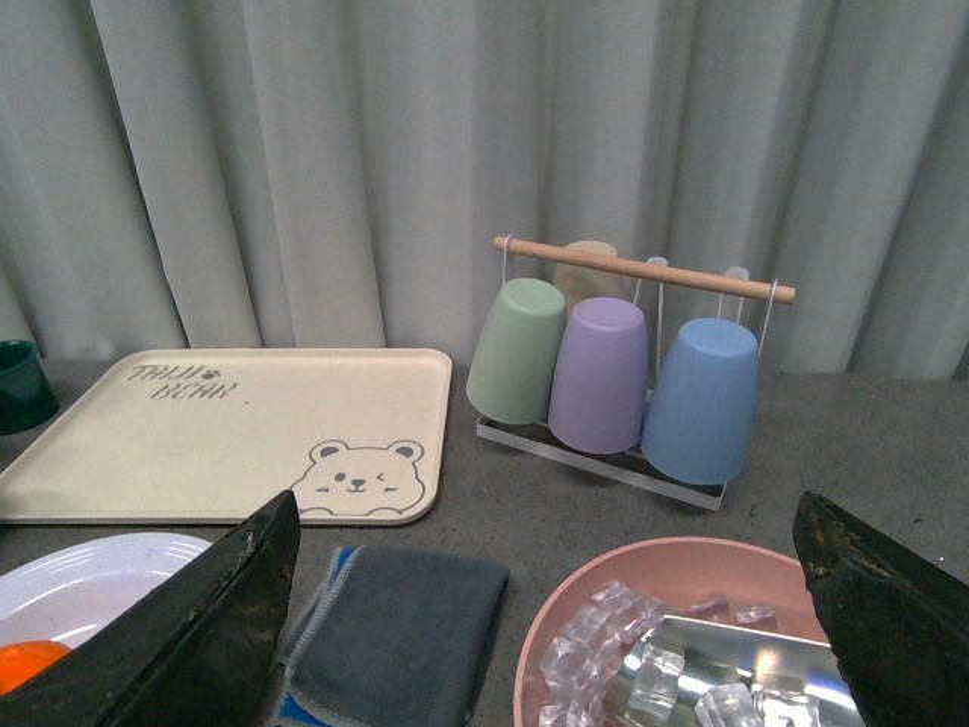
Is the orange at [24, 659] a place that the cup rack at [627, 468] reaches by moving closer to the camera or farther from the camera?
closer

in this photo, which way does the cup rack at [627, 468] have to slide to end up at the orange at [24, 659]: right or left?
left

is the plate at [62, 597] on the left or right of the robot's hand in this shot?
left

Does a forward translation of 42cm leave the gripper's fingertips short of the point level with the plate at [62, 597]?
No

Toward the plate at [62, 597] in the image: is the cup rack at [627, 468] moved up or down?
down

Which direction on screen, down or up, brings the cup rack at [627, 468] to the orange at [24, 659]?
down

